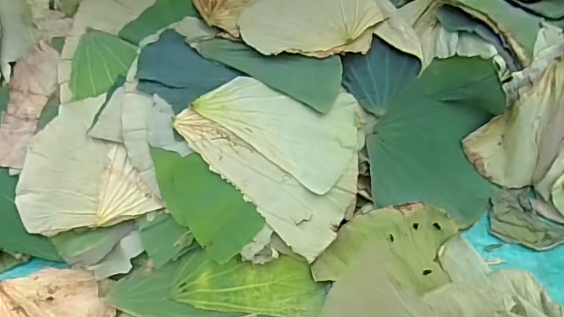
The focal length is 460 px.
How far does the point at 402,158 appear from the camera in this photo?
0.901 meters

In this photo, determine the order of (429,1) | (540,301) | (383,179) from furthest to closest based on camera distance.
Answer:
(429,1) > (383,179) > (540,301)

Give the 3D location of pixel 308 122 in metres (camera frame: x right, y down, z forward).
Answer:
(0.048, -0.064, 0.843)

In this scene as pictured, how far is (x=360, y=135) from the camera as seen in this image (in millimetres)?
903

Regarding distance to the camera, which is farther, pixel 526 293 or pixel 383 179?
pixel 383 179

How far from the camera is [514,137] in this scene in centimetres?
88.9

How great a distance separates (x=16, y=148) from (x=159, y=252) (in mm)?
317

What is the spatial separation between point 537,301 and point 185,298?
0.570 metres

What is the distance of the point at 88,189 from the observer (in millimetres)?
783

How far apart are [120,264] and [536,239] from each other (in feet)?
2.427

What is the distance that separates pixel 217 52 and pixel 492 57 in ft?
1.667

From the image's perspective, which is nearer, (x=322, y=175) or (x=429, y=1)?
(x=322, y=175)

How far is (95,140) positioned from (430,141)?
24.45 inches

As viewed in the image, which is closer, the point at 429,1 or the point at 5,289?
the point at 5,289

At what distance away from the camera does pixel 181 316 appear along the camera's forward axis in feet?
2.448

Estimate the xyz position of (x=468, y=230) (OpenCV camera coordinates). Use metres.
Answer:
(0.344, 0.133, 0.840)

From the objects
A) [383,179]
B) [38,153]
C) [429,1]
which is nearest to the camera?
[38,153]

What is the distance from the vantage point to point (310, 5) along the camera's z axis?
1.013 m

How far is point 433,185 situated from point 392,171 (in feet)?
0.269

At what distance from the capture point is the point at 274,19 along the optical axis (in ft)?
3.190

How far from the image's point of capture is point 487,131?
35.52 inches

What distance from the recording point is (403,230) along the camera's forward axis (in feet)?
2.545

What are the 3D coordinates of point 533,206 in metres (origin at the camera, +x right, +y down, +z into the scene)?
(0.472, 0.091, 0.864)
